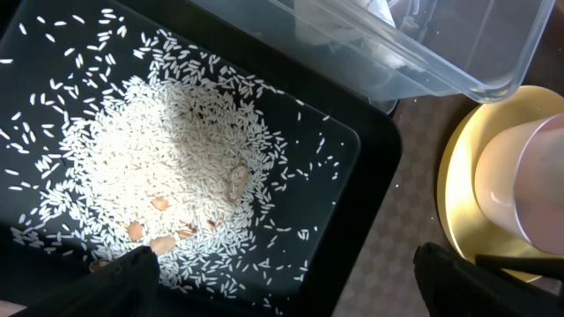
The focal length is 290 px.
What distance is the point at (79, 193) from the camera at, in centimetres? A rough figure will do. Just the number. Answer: 19
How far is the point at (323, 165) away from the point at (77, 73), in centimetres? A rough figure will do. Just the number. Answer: 18
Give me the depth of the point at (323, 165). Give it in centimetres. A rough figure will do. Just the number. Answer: 23
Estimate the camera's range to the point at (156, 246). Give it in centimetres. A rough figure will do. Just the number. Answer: 20
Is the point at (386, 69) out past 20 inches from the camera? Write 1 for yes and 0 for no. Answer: 0
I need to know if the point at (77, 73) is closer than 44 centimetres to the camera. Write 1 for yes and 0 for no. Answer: 1
